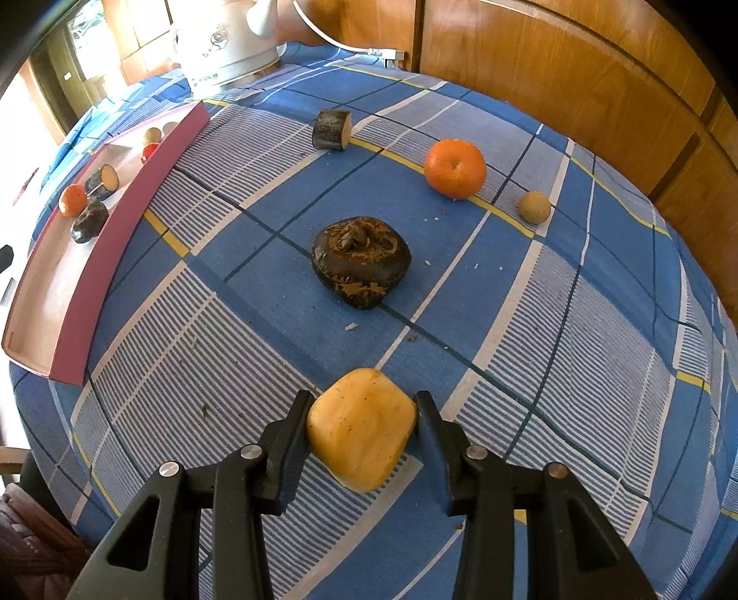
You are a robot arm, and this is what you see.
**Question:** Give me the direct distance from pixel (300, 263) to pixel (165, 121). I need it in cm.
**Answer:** 29.0

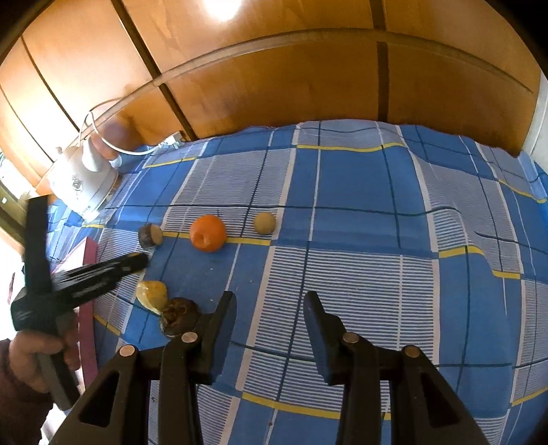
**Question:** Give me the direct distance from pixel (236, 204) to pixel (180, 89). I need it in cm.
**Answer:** 27.7

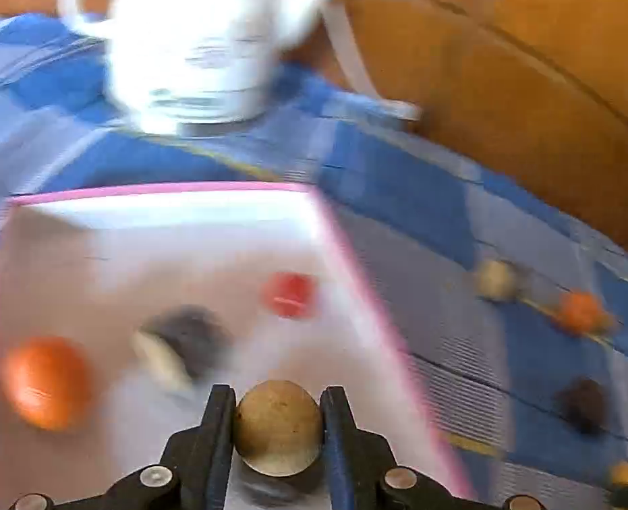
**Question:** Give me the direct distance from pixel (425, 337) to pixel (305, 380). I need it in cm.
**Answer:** 9.3

